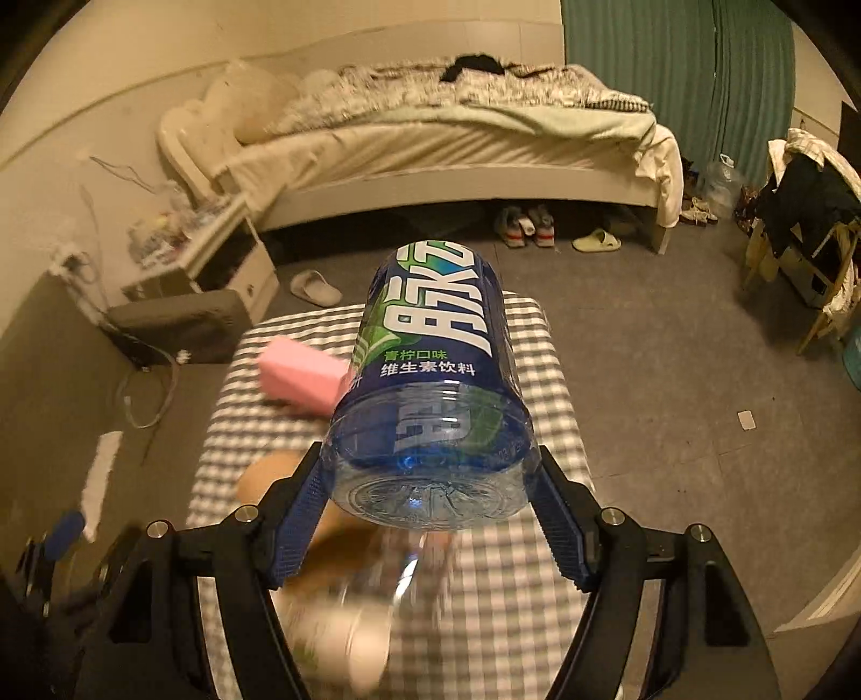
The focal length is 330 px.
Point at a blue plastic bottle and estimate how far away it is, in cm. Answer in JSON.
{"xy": [429, 443], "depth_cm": 8.0}
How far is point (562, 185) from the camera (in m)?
1.063
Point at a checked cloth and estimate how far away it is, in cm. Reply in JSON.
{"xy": [498, 632], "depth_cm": 18.4}
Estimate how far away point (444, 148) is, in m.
1.003
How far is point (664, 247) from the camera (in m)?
1.220
